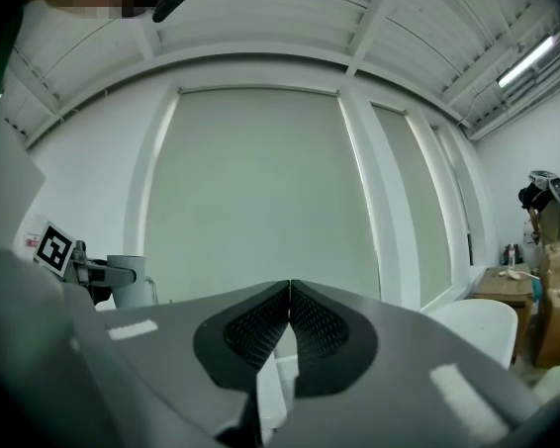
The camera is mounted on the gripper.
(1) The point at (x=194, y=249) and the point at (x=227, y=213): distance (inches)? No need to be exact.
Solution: 11 in.
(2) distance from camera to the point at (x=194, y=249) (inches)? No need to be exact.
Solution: 33 in.
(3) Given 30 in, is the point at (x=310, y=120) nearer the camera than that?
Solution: No.
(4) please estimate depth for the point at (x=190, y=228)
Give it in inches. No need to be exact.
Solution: 33 in.
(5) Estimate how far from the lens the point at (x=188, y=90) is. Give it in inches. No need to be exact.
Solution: 39 in.
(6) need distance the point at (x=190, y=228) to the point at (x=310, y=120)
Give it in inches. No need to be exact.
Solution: 48 in.
